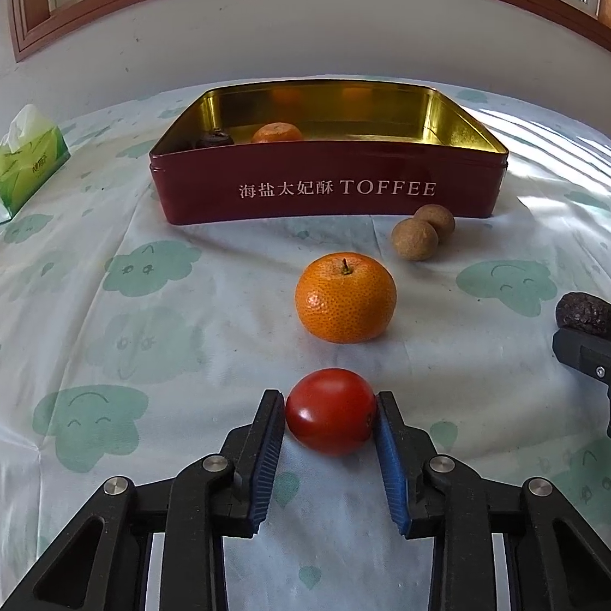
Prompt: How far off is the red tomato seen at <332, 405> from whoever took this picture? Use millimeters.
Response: 104 millimeters.

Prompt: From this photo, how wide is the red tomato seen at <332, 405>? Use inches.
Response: 1.2 inches.

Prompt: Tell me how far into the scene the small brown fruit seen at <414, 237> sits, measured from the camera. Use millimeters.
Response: 168 millimeters.

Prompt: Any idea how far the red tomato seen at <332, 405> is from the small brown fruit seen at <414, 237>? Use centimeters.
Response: 10.4 centimeters.

